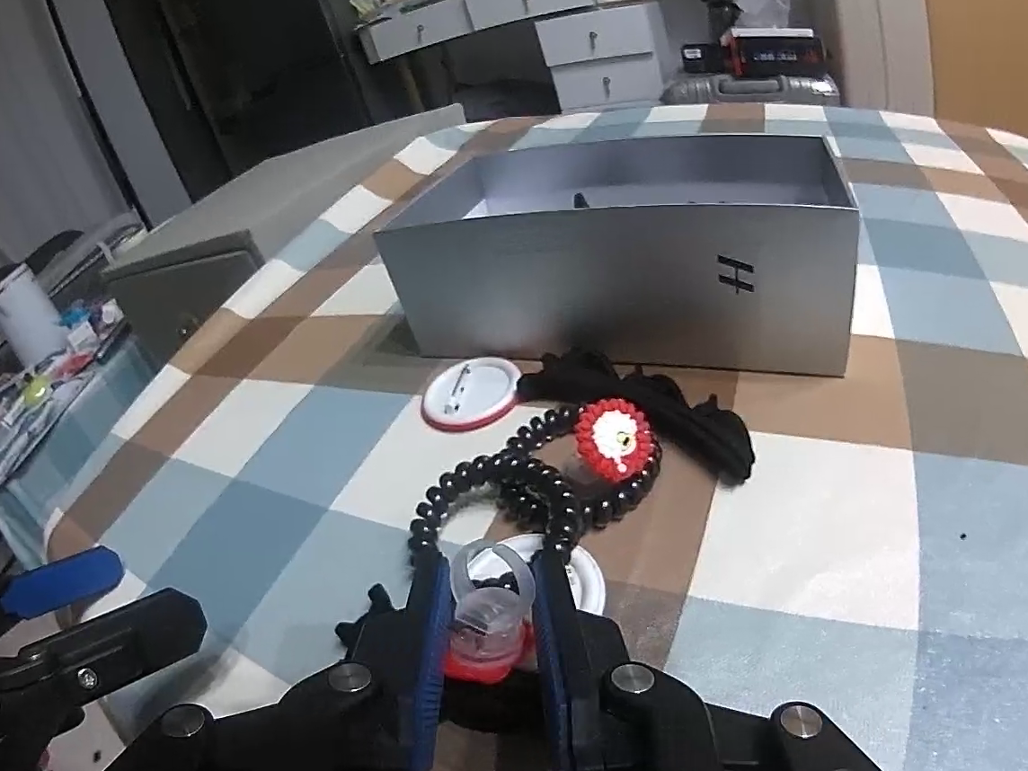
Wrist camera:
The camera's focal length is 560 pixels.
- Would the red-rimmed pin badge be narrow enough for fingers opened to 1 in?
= No.
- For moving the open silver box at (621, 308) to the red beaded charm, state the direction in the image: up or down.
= down
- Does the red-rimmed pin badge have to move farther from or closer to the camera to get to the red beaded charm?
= closer
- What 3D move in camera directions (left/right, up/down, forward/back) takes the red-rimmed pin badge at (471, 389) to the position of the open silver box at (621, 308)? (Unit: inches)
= right by 2.1 / up by 1.1 / back by 1.1
